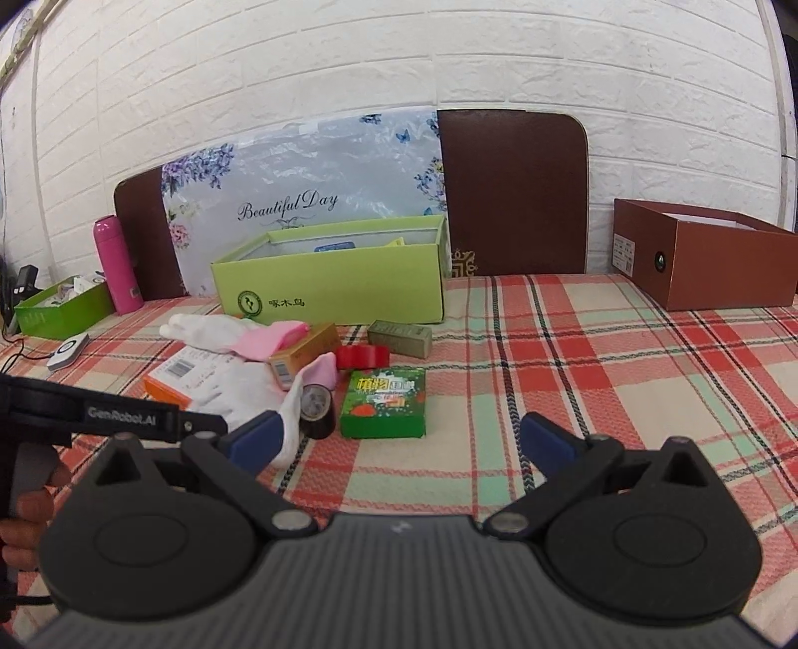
If this photo were flipped top-to-bottom, on which side of centre would the light-green cardboard box @ [270, 280] be: left or right?
Left.
To look directly at the light-green cardboard box @ [270, 280], should a person facing the camera head-on turn left or right?
Right.
